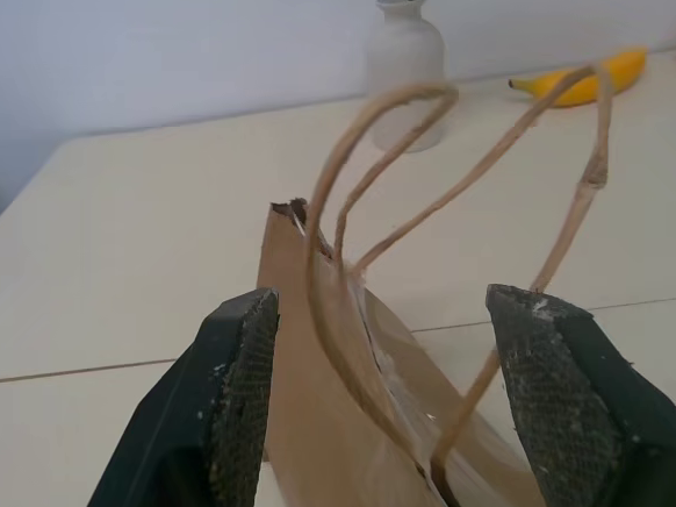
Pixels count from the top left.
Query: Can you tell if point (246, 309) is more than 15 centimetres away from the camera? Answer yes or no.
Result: no
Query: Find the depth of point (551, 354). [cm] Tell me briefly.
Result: 7.3 centimetres or so.
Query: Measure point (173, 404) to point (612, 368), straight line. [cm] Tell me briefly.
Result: Straight line: 6.3 centimetres.
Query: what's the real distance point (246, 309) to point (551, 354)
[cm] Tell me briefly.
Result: Best guess: 5.2 centimetres.
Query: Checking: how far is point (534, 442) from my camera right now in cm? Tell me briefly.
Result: It's roughly 7.9 centimetres from the lens.
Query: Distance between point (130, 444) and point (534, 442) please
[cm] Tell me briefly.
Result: Best guess: 6.4 centimetres.
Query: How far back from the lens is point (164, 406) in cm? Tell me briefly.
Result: Around 6.4 centimetres.
